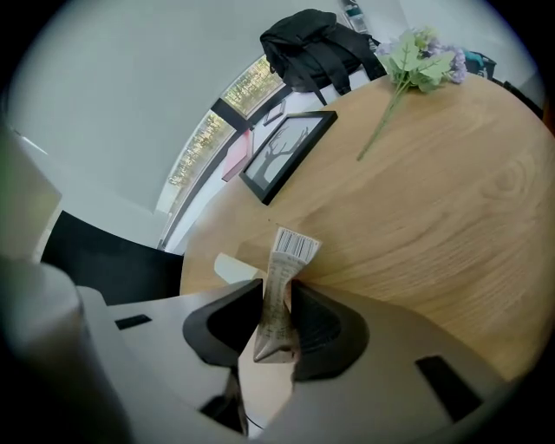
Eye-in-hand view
1. Roughly how far is pixel (337, 234) from pixel (267, 213) in the actual scene? [cm] A rough figure will do. Digits only.
12
2. closer one? pixel (162, 263) / pixel (332, 177)
pixel (332, 177)
3. how far between pixel (320, 231) and pixel (162, 263)
[cm] A rough figure will do. Digits only.
66
4. How far back from the lens is pixel (337, 234)? [cm] A rough figure will do. Digits only.
13
5. Tell me which of pixel (267, 213) and pixel (172, 296) is more distant from the lens.
pixel (172, 296)
6. What's the camera's distance to pixel (166, 179)? [cm] A rough figure will do. Digits only.
61
7. Estimate the distance between the camera and pixel (320, 231). [cm] A rough figure will do. Digits only.
14
8. What is the Euclidean distance between pixel (172, 296) and pixel (332, 177)? [cm] A rough figure will do. Digits only.
69
